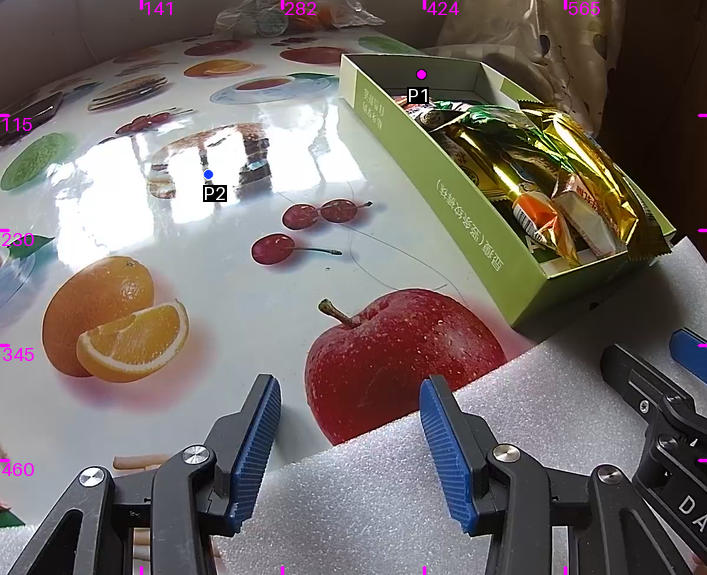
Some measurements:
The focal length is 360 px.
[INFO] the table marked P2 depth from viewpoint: 0.200 meters.
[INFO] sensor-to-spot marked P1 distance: 0.286 meters.
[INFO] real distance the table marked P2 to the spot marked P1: 0.213 meters.
